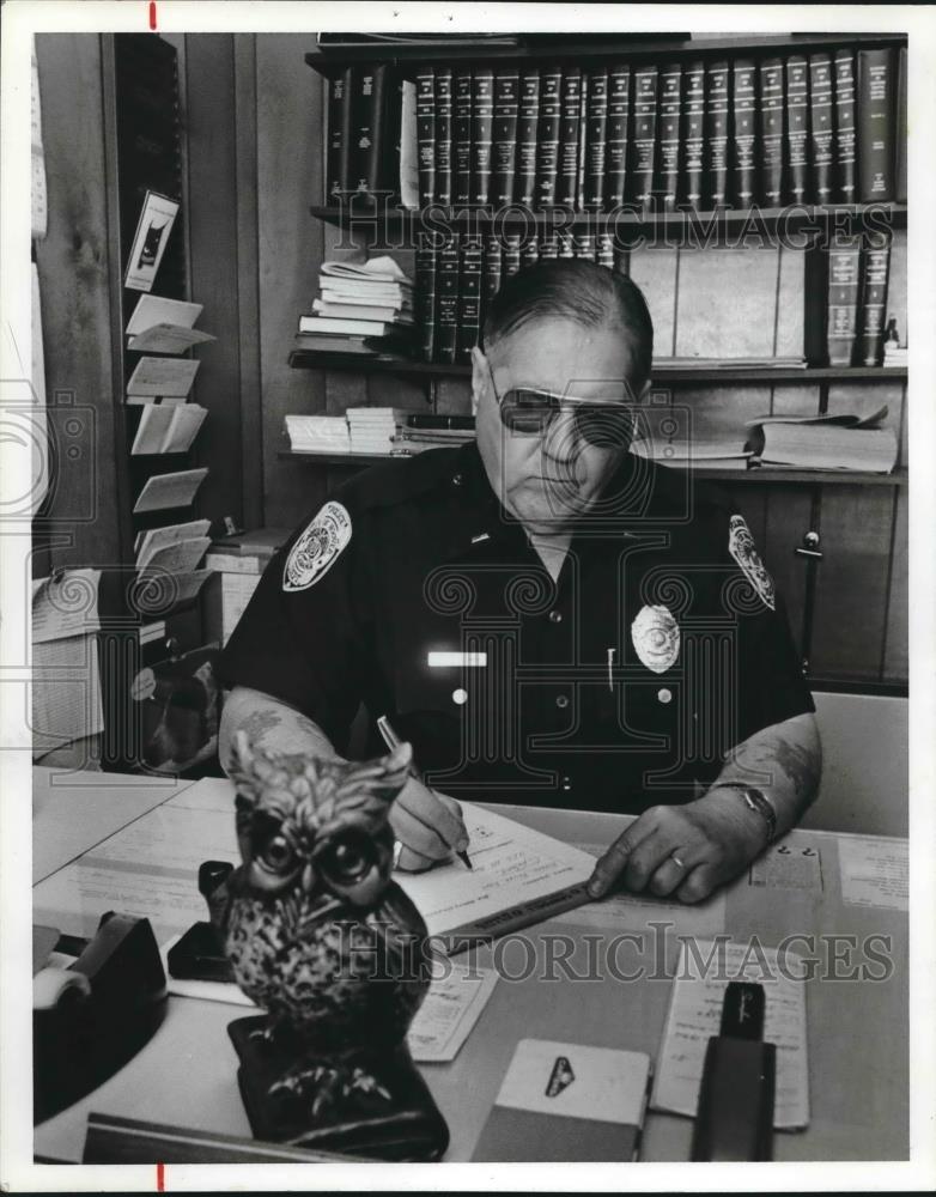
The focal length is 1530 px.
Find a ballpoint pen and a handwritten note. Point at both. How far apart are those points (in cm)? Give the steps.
Ballpoint pen: pixel (393, 745), depth ≈ 121.4 cm
Handwritten note: pixel (706, 1022), depth ≈ 95.4 cm
Gap in the image plane ≈ 25.5 cm
Depth gap = 121.4 - 95.4 = 26.0 cm
Distance = √(gap in the image plane² + depth gap²) = √(25.5² + 26.0²) = 36.4 cm
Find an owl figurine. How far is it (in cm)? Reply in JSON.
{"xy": [324, 951], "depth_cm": 83.4}
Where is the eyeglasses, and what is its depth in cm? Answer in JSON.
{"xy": [582, 411], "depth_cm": 131.4}
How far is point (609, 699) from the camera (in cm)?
144.8
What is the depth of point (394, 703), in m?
1.454
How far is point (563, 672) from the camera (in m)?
1.441
